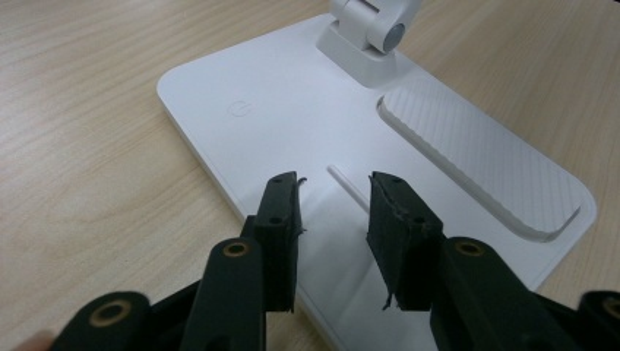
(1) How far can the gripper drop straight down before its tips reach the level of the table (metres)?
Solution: 0.020 m
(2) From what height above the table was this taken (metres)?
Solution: 0.115 m
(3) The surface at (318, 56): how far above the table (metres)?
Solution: 0.016 m
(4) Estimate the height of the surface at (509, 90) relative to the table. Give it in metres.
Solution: 0.000 m
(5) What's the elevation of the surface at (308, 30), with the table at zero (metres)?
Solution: 0.017 m
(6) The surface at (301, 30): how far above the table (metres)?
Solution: 0.017 m
